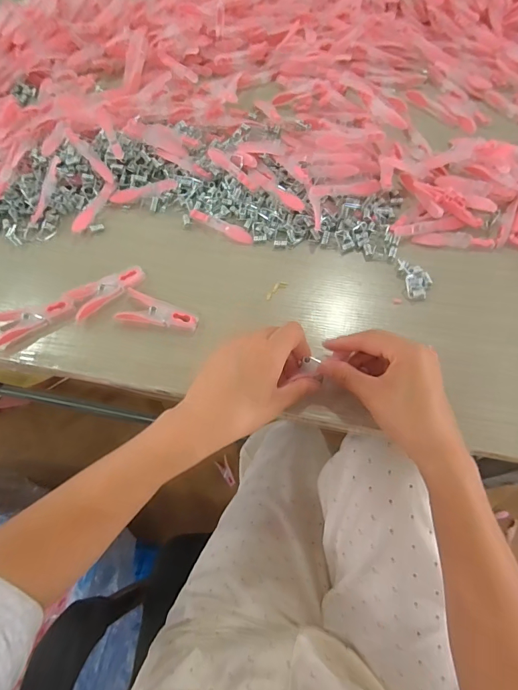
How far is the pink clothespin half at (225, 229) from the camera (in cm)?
42.9
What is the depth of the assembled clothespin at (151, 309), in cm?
38.3
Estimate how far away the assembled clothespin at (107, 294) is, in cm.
39.9
